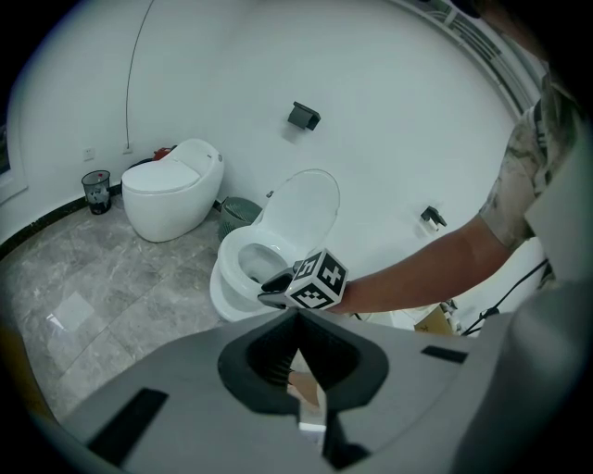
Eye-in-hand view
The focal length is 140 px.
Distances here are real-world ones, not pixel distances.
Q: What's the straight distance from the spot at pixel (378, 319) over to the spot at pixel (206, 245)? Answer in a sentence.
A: As the crow flies, the spot at pixel (378, 319) to the spot at pixel (206, 245) is 140.4 centimetres.
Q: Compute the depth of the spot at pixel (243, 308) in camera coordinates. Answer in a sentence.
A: The depth at the spot at pixel (243, 308) is 41.1 centimetres.
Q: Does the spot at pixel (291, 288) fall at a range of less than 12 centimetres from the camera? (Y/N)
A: N
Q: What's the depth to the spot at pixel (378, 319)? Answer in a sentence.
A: The photo places the spot at pixel (378, 319) at a depth of 85.3 centimetres.
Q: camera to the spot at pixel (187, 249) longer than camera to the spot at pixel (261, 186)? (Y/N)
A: N
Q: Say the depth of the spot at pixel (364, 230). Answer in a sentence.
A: Along the camera's viewing axis, the spot at pixel (364, 230) is 100.9 centimetres out.
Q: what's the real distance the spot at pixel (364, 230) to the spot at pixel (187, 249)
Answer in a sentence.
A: The straight-line distance between the spot at pixel (364, 230) and the spot at pixel (187, 249) is 131.0 centimetres.
